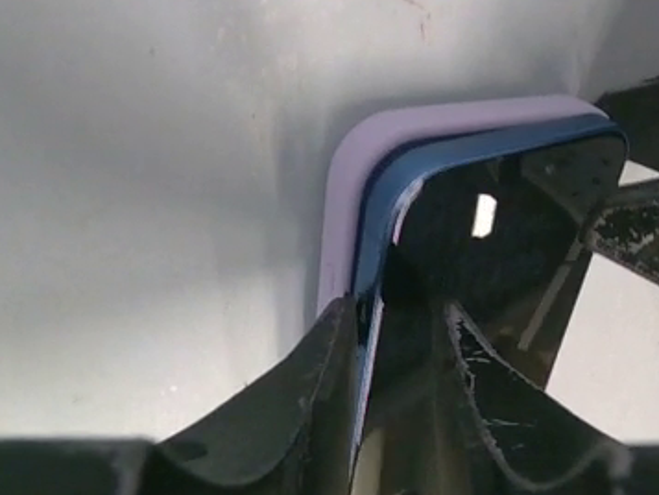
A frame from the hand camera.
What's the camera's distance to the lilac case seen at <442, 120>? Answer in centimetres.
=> Roughly 14.7 centimetres from the viewpoint.
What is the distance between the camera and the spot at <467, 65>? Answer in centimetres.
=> That's 15.1 centimetres.
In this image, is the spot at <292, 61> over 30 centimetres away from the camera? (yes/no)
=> No
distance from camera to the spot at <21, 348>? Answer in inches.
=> About 5.4 inches from the camera.
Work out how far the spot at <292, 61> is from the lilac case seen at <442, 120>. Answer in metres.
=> Around 0.034 metres.
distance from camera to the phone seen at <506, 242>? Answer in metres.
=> I'd say 0.151 metres.
